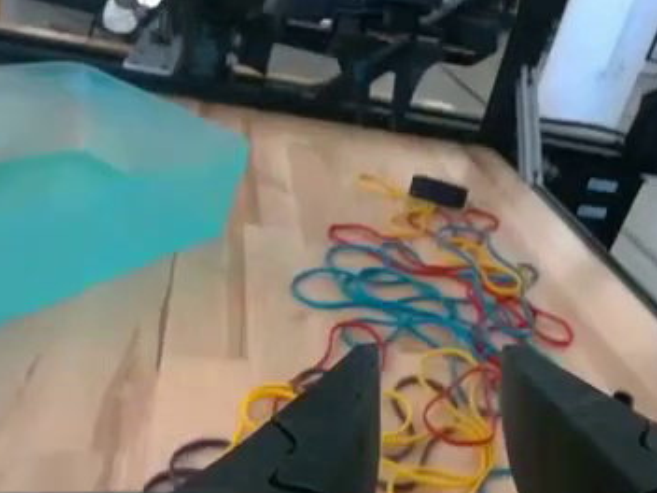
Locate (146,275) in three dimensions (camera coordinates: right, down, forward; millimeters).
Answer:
(-89, 14, 309)

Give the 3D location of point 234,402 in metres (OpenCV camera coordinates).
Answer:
(-0.038, 0.064, 0.251)

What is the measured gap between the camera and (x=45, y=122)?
0.393m

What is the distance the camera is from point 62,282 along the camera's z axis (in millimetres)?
284

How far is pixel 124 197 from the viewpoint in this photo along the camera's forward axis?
11.63 inches

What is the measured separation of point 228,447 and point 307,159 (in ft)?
0.873

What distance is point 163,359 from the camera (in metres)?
0.264

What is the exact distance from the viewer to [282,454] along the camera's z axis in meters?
0.065

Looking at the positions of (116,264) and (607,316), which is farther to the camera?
(607,316)

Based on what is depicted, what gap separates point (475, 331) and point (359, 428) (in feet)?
0.859

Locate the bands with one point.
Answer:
(420, 288)

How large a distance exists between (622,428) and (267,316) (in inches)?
9.48

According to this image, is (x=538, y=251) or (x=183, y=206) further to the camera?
(x=538, y=251)

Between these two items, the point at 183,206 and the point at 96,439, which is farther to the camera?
the point at 183,206

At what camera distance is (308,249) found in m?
0.358

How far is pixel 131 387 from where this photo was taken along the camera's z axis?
24.8 cm

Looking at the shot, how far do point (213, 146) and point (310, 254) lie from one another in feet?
0.286

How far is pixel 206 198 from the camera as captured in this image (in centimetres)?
33.9
